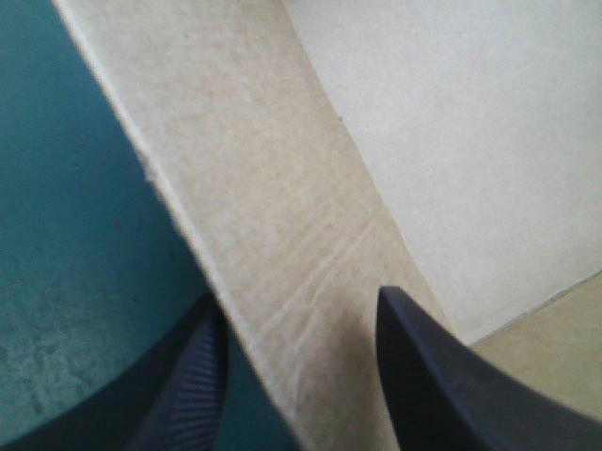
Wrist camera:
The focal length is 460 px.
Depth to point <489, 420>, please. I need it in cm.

About 6.3 cm

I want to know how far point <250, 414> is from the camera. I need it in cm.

About 20.8 cm

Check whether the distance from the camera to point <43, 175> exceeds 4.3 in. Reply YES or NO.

YES

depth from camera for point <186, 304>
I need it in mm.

About 207 mm

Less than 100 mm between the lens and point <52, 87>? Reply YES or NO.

NO

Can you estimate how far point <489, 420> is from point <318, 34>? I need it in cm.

About 17.9 cm

